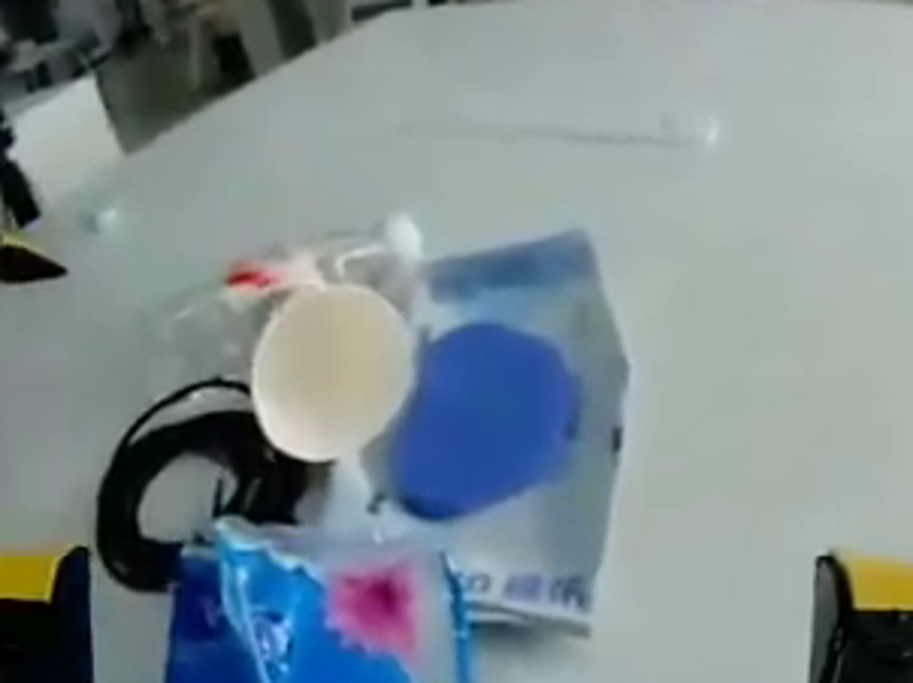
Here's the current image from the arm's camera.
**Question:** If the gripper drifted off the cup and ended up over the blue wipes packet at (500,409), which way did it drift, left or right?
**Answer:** right

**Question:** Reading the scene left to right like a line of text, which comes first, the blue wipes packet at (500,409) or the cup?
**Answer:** the cup

